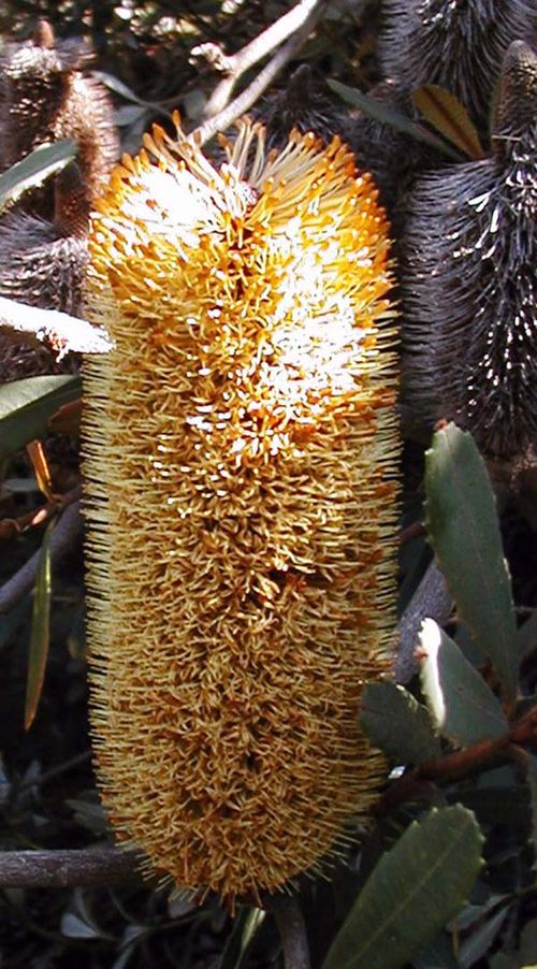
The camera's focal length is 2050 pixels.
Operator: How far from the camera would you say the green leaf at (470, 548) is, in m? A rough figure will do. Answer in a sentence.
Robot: The green leaf at (470, 548) is at a depth of 0.47 m.
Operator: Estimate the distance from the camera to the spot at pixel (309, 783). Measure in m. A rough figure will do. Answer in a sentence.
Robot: Looking through the camera, the spot at pixel (309, 783) is about 0.47 m away.
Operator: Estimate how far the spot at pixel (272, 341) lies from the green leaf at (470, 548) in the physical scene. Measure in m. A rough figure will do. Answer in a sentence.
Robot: The 3D distance between the green leaf at (470, 548) and the spot at pixel (272, 341) comes to 0.07 m.
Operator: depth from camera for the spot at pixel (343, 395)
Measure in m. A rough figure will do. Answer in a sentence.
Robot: The distance between the lens and the spot at pixel (343, 395) is 0.47 m.
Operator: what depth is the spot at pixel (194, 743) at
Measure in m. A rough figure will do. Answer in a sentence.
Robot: The range from the camera to the spot at pixel (194, 743) is 0.47 m.
